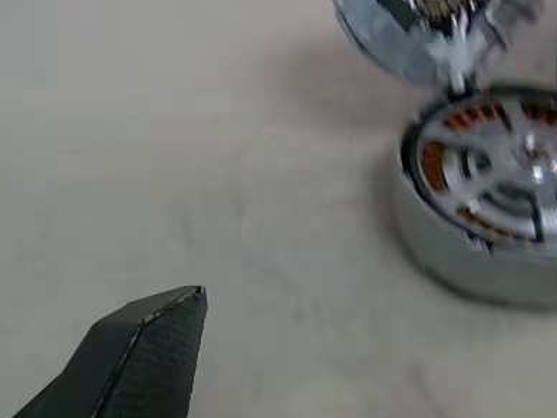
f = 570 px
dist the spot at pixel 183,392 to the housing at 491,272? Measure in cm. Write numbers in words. ten centimetres
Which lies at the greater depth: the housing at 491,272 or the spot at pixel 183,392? the housing at 491,272
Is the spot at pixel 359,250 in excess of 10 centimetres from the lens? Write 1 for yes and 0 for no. 1
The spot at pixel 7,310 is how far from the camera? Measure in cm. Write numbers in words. seventeen centimetres
